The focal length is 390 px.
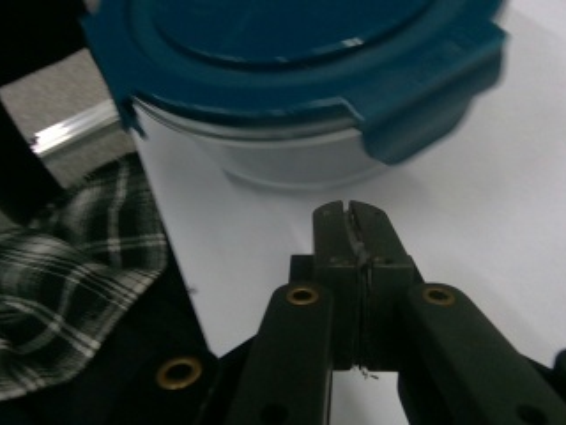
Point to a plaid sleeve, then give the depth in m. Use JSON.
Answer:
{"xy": [53, 266], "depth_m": 0.269}

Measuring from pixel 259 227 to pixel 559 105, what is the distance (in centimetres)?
14.6

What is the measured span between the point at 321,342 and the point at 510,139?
0.487ft

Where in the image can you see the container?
(294, 54)

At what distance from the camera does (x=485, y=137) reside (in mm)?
164

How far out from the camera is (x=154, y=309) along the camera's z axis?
0.858 feet

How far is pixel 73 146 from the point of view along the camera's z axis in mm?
1238

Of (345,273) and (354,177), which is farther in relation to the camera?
(354,177)

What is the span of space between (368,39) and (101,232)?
269 millimetres

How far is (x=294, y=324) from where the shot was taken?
63 millimetres

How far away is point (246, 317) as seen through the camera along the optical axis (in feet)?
0.492

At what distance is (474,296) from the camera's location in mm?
135

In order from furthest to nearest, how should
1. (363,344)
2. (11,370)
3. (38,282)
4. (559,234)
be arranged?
(38,282) > (11,370) > (559,234) > (363,344)

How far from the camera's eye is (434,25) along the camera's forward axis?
0.112 metres

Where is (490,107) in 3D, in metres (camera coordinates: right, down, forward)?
(0.097, -0.049, 0.171)

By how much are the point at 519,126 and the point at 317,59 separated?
106 mm

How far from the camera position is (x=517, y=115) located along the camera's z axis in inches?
6.52

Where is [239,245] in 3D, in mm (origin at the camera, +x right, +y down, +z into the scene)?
(-18, 14, 165)

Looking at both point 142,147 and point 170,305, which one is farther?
point 170,305
